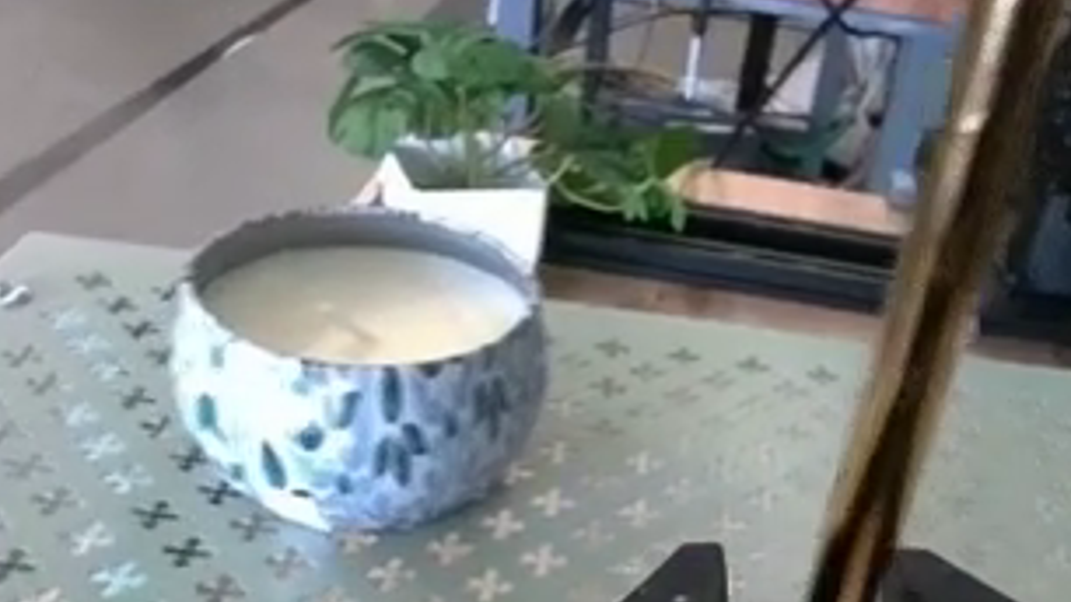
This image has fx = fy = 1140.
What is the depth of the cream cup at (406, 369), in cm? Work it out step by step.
Real size ≈ 6.1 cm
Edges: (169, 369), (547, 369)
Size in the image = 547 - 169 = 378 px
Distance = focal length · real size / size in the image = 1140 · 6.1 / 378 = 18.4 cm
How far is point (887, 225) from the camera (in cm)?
74.0
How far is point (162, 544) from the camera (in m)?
0.18
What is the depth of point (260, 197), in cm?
261.5
